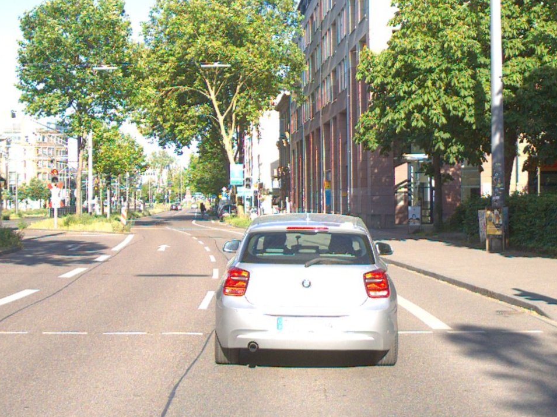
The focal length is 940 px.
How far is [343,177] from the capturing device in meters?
65.1

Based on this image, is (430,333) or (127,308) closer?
(430,333)

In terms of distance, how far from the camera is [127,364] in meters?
9.53

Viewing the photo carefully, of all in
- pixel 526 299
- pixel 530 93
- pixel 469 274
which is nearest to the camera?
pixel 526 299

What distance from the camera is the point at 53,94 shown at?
2160 inches

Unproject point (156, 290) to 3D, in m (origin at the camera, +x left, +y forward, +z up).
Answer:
(2.28, 17.73, -1.47)

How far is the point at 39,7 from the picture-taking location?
2134 inches

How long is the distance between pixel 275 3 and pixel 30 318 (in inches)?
2526

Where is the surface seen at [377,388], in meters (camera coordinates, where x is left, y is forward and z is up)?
(-0.87, 8.23, -1.50)

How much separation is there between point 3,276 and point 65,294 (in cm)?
496

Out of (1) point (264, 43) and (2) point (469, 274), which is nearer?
(2) point (469, 274)

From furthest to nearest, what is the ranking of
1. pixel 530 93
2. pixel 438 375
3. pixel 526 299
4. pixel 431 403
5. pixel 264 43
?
pixel 264 43 → pixel 530 93 → pixel 526 299 → pixel 438 375 → pixel 431 403

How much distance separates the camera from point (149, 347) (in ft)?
34.5

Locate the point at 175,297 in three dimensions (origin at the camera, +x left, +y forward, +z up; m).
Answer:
(1.80, 16.51, -1.47)

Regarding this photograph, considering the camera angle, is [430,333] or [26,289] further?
[26,289]

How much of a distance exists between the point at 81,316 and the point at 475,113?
1895 cm

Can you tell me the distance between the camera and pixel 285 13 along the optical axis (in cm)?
7679

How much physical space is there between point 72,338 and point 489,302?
7211mm

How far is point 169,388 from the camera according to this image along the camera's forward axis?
8.34 meters

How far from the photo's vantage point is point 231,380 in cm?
864

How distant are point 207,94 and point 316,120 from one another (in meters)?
9.37

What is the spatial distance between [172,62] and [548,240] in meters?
50.9

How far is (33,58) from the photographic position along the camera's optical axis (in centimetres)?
5163
